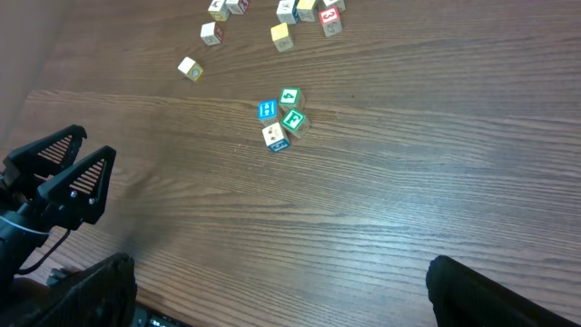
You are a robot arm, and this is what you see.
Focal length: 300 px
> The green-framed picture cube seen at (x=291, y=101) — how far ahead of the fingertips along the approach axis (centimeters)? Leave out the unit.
38
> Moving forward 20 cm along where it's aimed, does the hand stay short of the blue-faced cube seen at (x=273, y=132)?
Yep
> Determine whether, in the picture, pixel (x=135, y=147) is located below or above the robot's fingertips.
Above
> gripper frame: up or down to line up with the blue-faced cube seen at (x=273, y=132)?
down
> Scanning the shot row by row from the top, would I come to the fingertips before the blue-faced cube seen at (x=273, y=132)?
Nope
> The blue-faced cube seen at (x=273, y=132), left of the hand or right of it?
left
